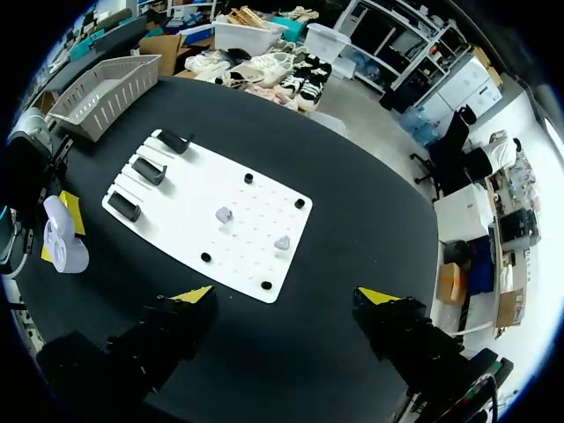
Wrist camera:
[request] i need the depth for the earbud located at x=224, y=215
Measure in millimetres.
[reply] 201 millimetres
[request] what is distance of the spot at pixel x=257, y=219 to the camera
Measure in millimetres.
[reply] 244 millimetres
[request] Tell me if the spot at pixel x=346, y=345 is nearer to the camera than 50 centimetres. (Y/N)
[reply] Y
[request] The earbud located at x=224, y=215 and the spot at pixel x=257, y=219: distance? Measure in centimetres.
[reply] 5.4 centimetres
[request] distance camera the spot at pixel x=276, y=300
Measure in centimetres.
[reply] 22.6 centimetres
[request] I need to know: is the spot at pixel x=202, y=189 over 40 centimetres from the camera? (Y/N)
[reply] N
